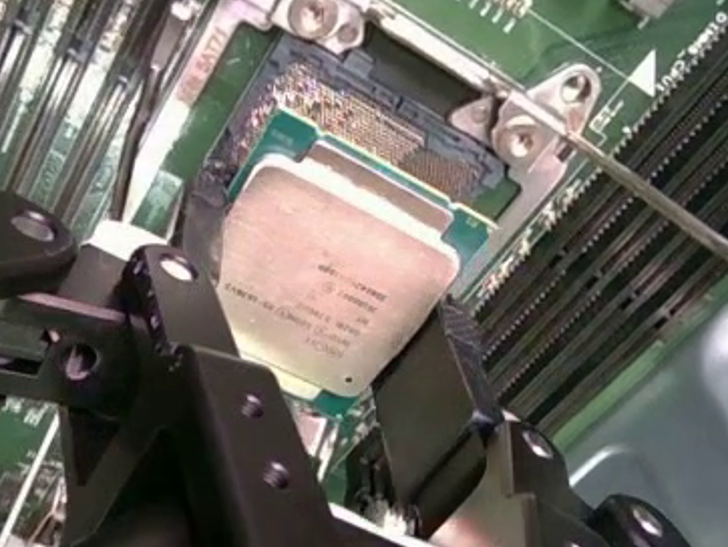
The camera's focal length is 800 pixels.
Give an estimate of the distance between the cpu at pixel (334, 288) and the spot at (495, 503).
Approximately 0.052 metres.
Tell me the distance from the camera to the spot at (399, 318).
Approximately 0.153 metres.
Can you tell how far the spot at (240, 433) is from the camera?
Approximately 0.082 metres.
